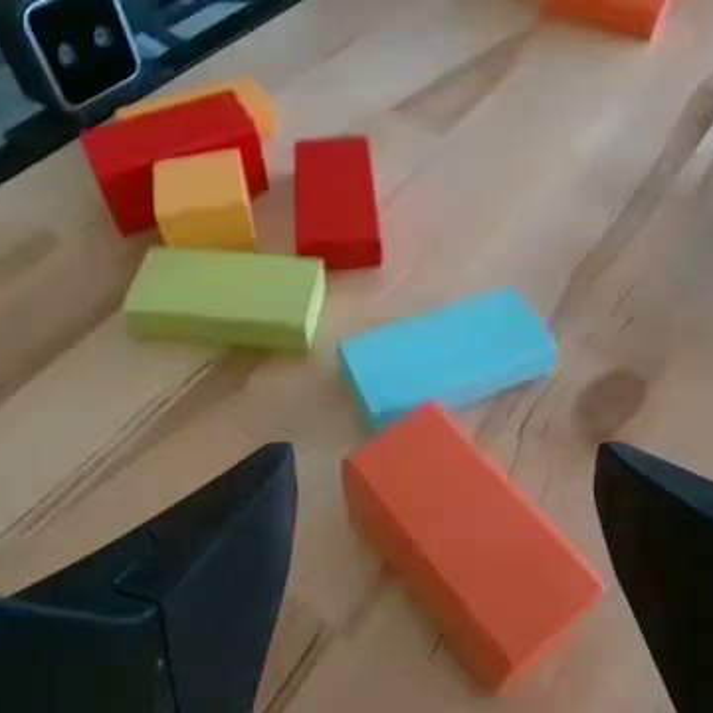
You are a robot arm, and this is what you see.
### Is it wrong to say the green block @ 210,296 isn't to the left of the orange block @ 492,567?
yes

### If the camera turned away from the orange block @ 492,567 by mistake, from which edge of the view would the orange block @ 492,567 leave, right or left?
right

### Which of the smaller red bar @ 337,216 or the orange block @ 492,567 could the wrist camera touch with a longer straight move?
the smaller red bar

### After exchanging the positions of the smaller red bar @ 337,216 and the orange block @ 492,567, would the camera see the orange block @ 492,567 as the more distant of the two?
yes

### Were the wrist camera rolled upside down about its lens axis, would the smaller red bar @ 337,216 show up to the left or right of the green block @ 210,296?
left

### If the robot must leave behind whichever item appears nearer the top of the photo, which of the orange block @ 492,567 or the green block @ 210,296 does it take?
the orange block

